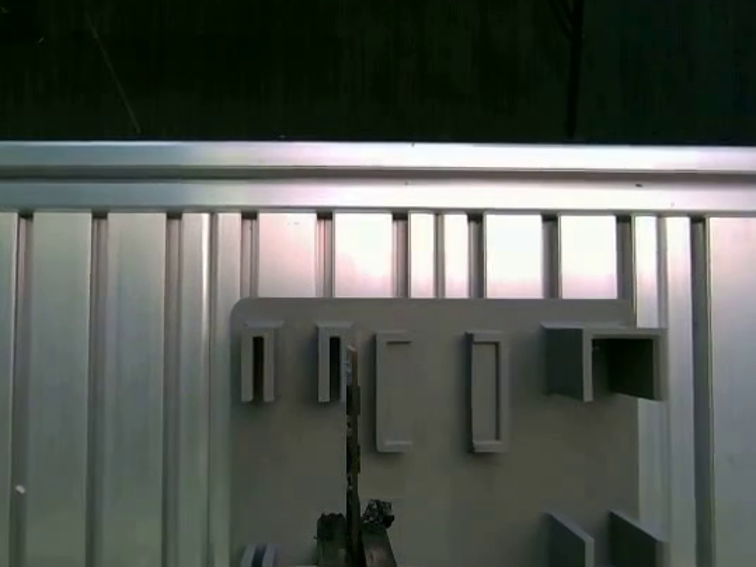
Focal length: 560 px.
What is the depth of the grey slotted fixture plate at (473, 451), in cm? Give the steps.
True span: about 20.5 cm
Edges: (233, 454), (637, 456)
Span in pixels = sqrt((637 - 233)^2 + (456 - 454)^2) = 404 px
Depth = focal length * true span / span in pixels = 560 * 20.5 / 404 = 28.4 cm
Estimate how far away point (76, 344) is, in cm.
28.8
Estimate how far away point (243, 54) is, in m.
1.096
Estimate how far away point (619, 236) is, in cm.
29.5
